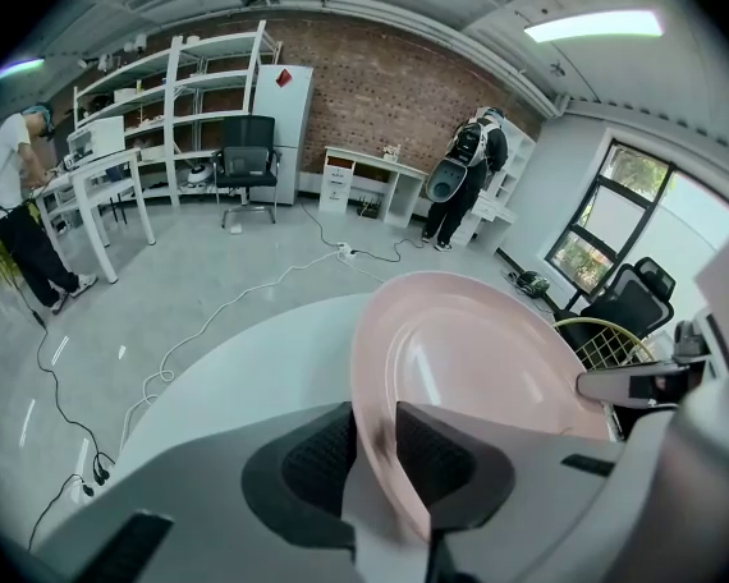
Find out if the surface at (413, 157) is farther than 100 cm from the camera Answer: yes
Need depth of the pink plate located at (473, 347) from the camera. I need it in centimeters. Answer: 14.7 cm
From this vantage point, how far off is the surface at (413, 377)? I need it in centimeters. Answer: 12.7 cm
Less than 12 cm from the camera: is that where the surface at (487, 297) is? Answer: no
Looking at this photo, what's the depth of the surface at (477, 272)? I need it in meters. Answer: 1.916 m
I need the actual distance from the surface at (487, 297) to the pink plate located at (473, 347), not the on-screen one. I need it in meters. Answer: 0.049 m
